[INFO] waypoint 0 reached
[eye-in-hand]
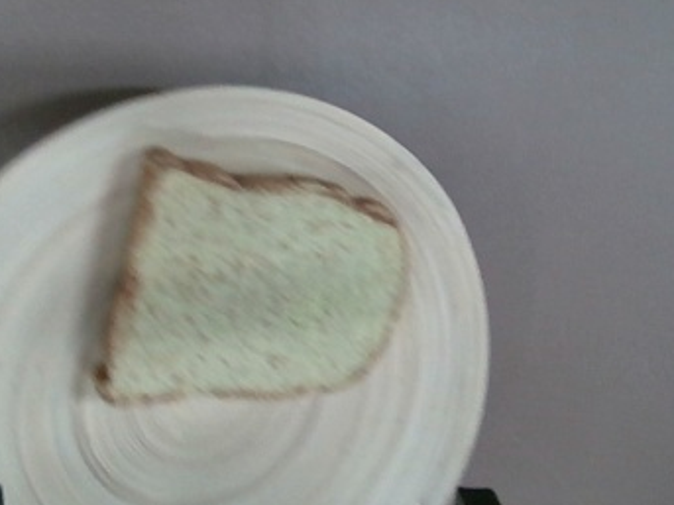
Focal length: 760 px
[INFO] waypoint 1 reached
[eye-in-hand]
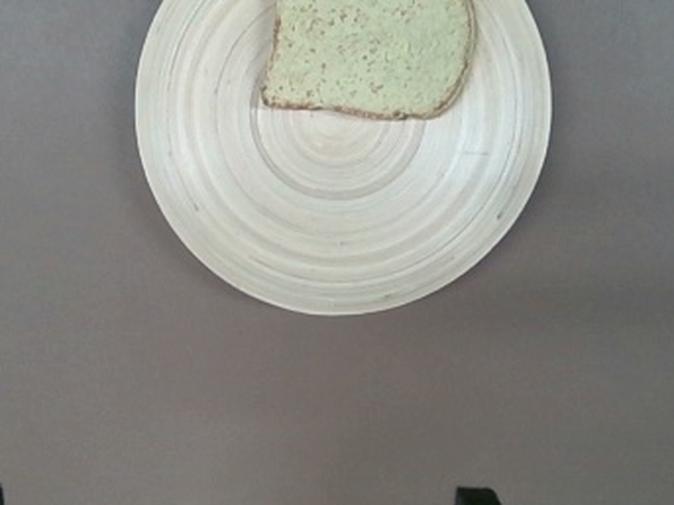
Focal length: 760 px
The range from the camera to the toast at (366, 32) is 548 millimetres.
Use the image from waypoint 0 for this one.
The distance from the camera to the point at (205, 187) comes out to 323 millimetres.
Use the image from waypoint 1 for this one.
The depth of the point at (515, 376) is 644 millimetres.
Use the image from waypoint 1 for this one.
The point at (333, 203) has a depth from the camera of 599 millimetres.
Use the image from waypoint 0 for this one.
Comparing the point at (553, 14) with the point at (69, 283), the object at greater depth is the point at (553, 14).
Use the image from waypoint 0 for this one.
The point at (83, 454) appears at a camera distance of 353 millimetres.
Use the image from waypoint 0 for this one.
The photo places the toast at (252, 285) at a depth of 351 millimetres.
